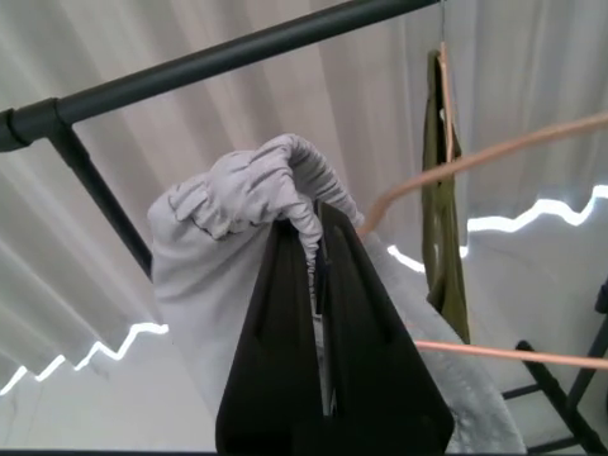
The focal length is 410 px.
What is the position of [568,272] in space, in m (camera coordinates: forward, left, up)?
(1.396, -0.850, -0.146)

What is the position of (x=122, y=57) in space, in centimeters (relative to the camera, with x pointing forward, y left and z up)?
(96.1, 43.8, 41.1)

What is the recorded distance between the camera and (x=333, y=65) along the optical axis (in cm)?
105.9

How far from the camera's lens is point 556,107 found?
128.4 centimetres

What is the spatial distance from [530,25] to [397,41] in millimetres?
354

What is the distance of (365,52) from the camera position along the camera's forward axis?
1.055 meters

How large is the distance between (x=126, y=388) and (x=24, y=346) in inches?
16.37

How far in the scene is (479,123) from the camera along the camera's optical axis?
1262 millimetres

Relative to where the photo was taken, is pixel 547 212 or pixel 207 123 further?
pixel 547 212

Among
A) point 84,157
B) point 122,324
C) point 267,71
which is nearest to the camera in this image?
point 84,157

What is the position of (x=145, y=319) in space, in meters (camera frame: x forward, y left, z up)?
(1.564, 0.621, -0.359)

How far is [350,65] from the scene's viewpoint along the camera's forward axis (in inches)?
42.09

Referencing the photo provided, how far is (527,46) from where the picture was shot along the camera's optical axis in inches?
44.65

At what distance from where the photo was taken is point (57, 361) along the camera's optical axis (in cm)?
154.7

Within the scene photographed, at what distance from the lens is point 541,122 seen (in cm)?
130.9

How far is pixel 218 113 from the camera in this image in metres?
1.094

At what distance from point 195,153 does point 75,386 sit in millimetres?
1052

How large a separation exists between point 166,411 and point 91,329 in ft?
1.394

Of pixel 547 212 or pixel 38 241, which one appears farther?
pixel 547 212

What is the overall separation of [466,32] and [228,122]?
2.133 feet

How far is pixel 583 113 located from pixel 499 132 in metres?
0.240

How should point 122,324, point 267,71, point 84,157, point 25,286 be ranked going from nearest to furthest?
point 84,157 < point 267,71 < point 25,286 < point 122,324

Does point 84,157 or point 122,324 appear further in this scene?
point 122,324
